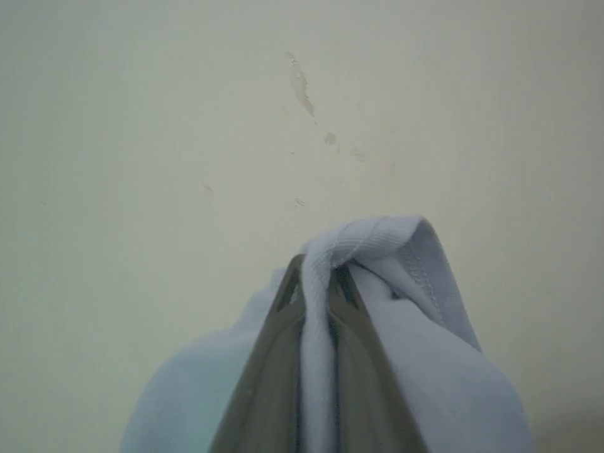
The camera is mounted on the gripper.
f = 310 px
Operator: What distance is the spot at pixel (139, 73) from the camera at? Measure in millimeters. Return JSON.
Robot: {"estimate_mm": 398}
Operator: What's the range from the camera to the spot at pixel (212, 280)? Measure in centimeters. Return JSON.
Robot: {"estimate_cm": 42}
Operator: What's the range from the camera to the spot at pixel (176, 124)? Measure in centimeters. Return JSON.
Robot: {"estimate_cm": 40}
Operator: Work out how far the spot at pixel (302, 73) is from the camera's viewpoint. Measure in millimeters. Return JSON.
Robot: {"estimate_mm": 421}
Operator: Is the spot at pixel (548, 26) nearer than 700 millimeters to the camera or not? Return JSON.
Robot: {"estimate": true}
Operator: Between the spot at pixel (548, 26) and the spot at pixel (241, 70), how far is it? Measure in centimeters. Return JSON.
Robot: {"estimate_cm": 50}
